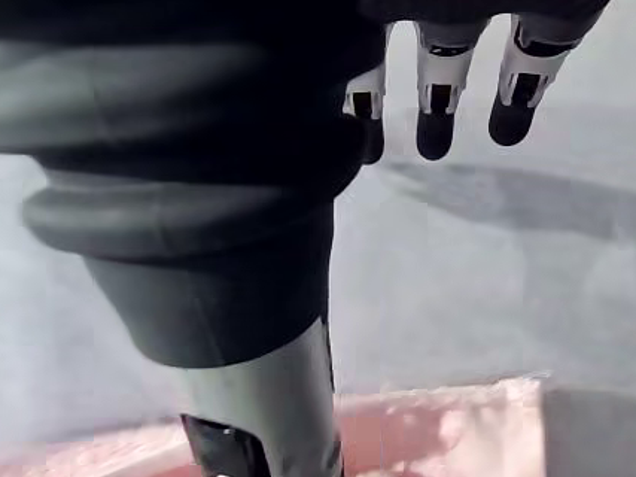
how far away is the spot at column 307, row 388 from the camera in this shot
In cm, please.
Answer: 7.2 centimeters
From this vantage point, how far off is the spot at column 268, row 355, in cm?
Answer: 6.5 centimeters
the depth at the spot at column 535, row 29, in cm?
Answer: 9.3 centimeters
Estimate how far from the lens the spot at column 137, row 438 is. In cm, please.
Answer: 19.3 centimeters
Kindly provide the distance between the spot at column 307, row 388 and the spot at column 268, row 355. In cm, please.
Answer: 1.1 centimeters
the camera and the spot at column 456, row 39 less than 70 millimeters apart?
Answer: No
